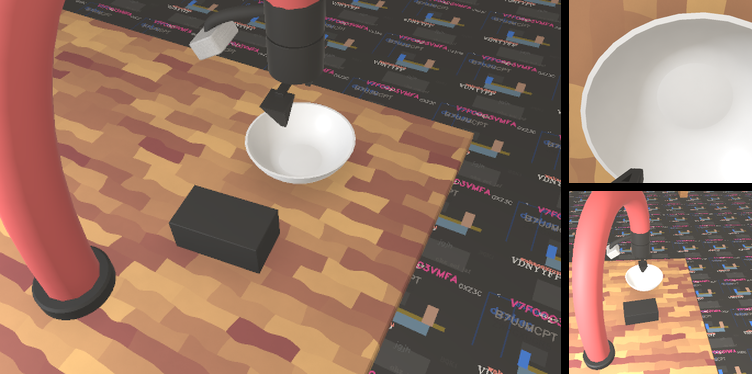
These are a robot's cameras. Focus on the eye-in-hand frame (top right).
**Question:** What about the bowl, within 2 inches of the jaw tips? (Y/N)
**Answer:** N

